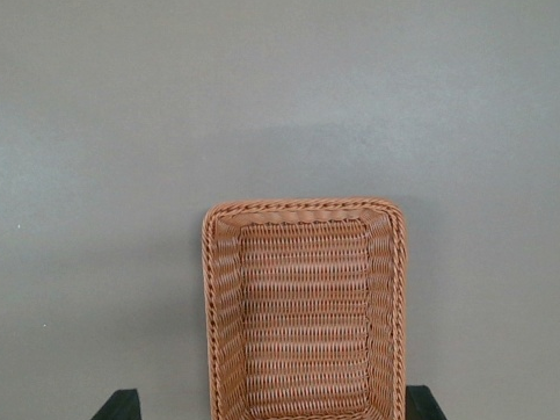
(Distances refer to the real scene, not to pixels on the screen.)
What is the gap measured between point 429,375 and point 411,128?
0.338m

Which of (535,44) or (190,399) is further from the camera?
(190,399)

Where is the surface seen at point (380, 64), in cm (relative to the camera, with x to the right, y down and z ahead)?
(12.8, -18.4, 57.2)

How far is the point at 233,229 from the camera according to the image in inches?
23.24

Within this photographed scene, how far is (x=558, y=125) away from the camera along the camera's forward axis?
56.1 centimetres

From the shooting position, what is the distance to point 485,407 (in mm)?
600

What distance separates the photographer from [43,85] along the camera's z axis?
604 millimetres

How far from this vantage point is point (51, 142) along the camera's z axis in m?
0.610

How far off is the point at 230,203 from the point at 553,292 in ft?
1.466

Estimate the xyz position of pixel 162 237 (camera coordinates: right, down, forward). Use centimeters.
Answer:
(-15.7, 3.7, 61.1)

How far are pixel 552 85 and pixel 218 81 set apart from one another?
1.398 feet

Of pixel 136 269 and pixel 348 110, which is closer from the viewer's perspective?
pixel 348 110

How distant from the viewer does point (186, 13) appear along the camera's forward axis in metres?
0.583

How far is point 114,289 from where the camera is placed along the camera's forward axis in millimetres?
622

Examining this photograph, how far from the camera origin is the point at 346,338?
0.603 m

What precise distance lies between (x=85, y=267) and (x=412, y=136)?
18.58 inches

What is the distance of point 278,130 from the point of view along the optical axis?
0.588 meters

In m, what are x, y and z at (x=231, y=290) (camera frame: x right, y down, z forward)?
(-0.064, 0.106, 0.590)

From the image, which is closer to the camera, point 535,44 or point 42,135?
point 535,44

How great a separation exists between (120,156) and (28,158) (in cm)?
12.4

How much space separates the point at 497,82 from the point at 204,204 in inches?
16.13
